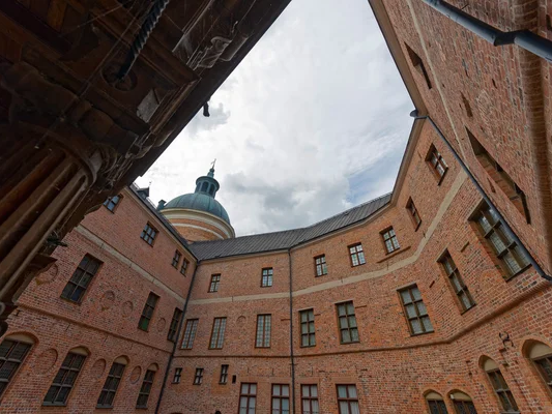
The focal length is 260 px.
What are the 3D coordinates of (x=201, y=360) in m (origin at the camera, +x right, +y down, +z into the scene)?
(-4.48, 9.17, 15.04)

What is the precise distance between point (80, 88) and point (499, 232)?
9.24 meters

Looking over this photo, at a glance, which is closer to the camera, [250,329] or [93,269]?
[93,269]

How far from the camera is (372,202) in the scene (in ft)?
55.2

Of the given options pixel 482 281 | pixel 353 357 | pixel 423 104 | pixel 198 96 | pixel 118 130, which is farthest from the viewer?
pixel 353 357

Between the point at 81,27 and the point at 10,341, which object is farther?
the point at 10,341

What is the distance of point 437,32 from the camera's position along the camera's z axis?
17.1 ft

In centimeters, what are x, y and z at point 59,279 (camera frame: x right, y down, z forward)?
(-858, 289, 978)

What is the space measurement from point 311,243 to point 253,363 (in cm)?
768

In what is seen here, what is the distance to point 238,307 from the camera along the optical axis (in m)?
16.4

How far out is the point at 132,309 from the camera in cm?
1295

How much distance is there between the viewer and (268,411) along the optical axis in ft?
41.3

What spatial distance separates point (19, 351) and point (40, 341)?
0.59 meters

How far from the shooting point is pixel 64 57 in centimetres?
205

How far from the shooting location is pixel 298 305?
15071mm

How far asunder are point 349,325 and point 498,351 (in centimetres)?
672

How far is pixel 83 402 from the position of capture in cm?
1003

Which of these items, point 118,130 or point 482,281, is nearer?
point 118,130

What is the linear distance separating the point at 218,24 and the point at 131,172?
9.09ft

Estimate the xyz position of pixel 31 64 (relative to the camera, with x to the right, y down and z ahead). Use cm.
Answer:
(-185, -108, 186)

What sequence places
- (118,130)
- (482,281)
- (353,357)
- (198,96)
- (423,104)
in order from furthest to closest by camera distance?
(353,357) > (423,104) > (482,281) > (198,96) > (118,130)

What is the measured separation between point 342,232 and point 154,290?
37.9ft

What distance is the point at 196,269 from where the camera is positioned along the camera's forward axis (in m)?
19.3
